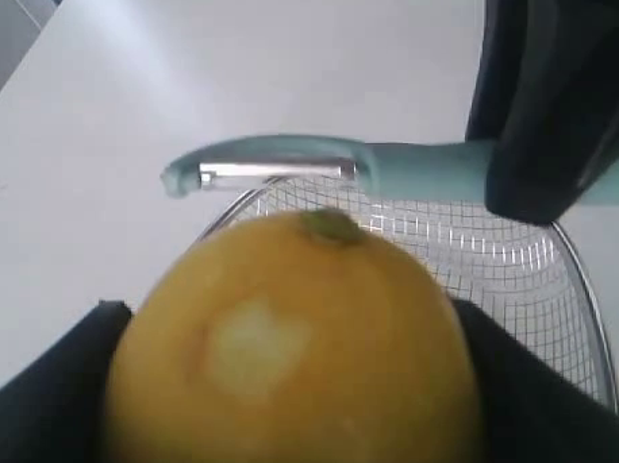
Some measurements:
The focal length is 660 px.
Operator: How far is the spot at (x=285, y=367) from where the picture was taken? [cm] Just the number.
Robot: 8.1
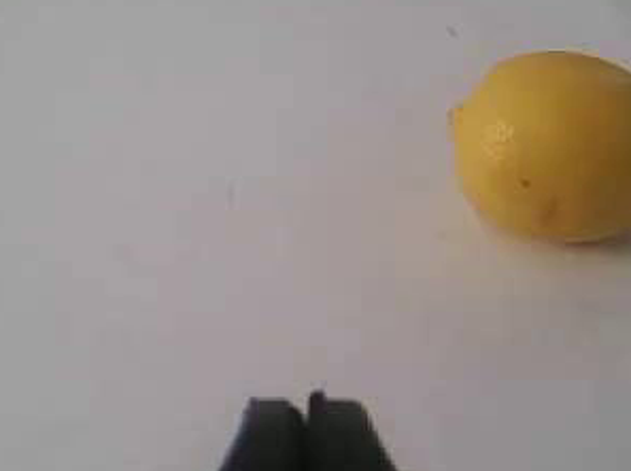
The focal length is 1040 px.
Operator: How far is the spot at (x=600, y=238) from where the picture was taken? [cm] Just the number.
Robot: 30.4
